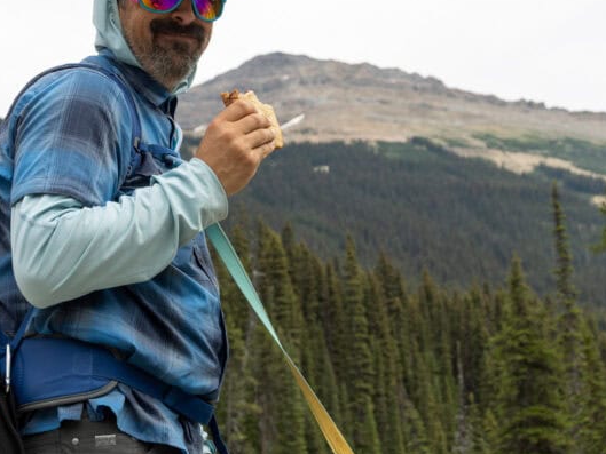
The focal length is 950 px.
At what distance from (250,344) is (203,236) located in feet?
247

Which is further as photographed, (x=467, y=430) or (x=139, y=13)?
(x=467, y=430)

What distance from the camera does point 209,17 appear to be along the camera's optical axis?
238 cm

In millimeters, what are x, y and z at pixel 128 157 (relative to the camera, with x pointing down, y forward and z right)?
(-158, 2118, -391)

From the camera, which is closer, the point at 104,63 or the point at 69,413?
the point at 69,413

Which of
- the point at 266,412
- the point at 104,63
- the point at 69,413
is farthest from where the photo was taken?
the point at 266,412

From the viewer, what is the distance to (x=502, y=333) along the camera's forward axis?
49.3m

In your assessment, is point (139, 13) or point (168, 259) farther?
point (139, 13)

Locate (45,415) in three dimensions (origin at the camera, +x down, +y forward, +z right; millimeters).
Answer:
(381, 1869, -518)

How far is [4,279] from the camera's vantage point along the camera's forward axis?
2.00 metres

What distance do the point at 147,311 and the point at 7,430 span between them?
1.24ft

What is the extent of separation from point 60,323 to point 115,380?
0.16 metres

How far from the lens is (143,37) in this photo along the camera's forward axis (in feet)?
7.55

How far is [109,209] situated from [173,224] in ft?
0.45

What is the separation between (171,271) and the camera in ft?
6.82

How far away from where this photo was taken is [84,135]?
196cm

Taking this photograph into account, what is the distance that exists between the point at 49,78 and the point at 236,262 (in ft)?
2.18

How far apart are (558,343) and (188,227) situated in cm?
5010

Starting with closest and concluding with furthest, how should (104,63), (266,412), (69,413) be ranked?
(69,413) < (104,63) < (266,412)

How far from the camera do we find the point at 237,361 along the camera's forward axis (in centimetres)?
7031

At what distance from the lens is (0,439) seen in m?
1.82

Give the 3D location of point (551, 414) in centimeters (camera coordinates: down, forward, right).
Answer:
(854, 4476, 1118)

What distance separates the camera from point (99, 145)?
1.98 metres
